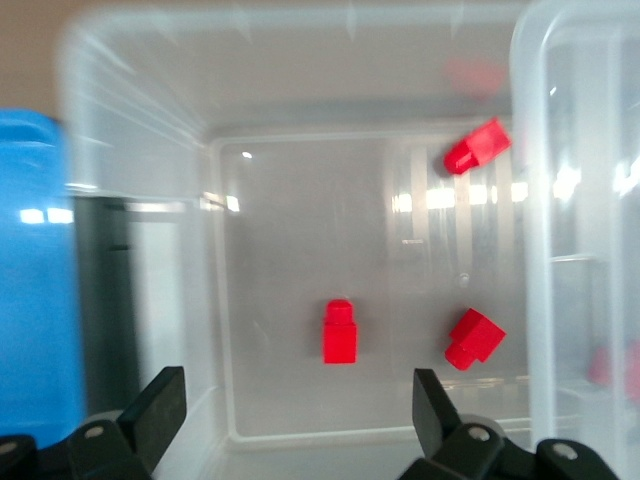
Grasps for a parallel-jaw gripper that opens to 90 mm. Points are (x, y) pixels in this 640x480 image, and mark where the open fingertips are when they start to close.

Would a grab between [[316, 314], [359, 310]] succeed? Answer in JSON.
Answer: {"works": true}

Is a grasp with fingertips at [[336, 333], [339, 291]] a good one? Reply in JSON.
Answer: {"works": false, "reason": "finger_hits_object"}

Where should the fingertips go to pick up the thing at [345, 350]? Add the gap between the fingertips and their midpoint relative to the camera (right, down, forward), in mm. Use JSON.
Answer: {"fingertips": [[313, 326], [364, 326]], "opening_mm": 51, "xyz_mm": [16, 81, 381]}

